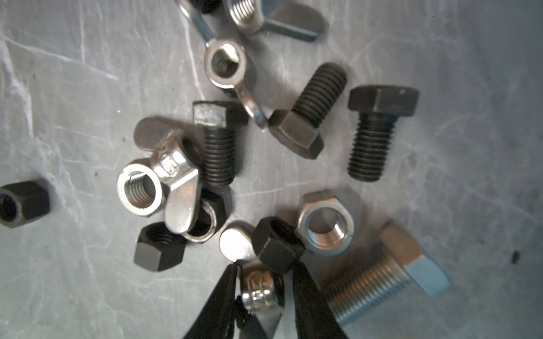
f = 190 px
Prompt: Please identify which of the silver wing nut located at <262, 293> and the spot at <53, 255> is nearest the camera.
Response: silver wing nut located at <262, 293>

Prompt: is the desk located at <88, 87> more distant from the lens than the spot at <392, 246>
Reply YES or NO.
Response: YES

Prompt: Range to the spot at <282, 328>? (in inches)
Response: 4.0

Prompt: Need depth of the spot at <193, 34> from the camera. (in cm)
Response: 9.0

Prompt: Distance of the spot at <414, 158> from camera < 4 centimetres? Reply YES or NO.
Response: NO

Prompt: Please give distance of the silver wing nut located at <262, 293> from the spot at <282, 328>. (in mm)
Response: 36

